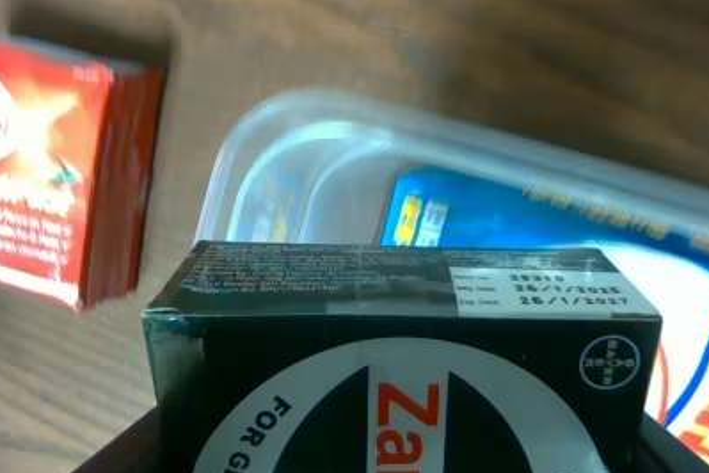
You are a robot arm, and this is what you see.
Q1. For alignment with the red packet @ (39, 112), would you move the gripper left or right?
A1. left

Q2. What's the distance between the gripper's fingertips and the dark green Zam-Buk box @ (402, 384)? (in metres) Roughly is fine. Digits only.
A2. 0.03

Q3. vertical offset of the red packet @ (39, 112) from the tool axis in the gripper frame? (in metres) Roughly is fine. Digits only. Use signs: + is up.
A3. +0.03

